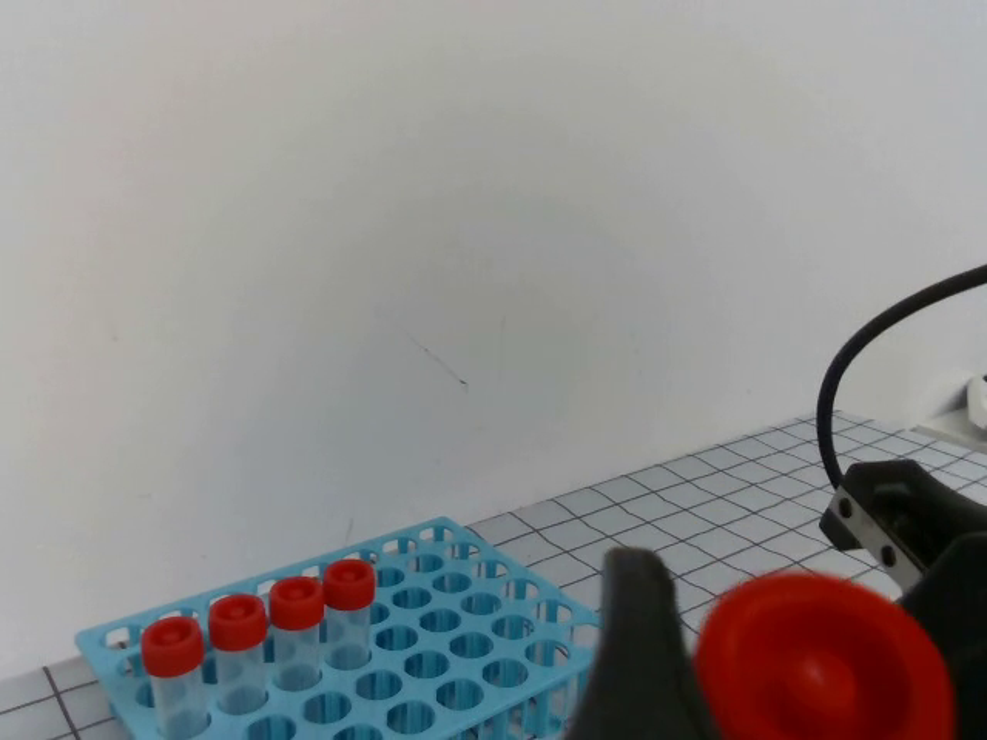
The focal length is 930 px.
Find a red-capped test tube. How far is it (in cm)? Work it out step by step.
Pixel: (173, 646)
Endpoints: (152, 679), (201, 676)
Apparent size = sqrt((201 - 152)^2 + (679 - 676)^2) = 49 px
Real size: about 2.4 cm
Depth = focal length * real size / apparent size = 930 * 2.4 / 49 = 45.6 cm
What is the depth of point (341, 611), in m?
0.545
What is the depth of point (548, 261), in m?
0.806
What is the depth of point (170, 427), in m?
0.641
